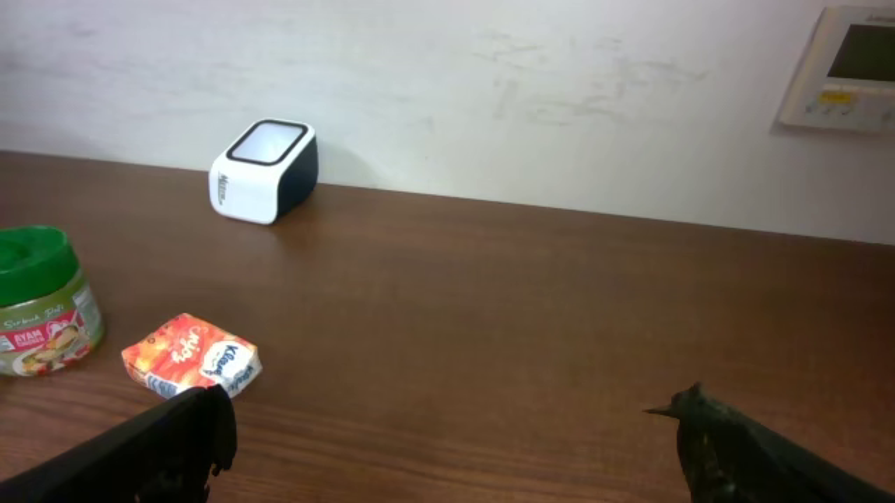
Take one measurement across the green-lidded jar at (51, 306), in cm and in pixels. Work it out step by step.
True size ≈ 9.8 cm
Edge pixels: (51, 228), (51, 370)
Apparent size = 370 - 228 = 142 px
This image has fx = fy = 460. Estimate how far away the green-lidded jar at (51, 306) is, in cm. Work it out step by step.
Distance from the camera = focal length · true size / apparent size = 460 · 9.8 / 142 = 31.7 cm
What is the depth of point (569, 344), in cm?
37.7
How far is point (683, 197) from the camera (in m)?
0.59
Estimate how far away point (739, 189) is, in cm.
57.9
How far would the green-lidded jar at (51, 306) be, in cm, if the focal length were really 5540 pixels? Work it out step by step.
Distance from the camera = focal length · true size / apparent size = 5540 · 9.8 / 142 = 382.3 cm
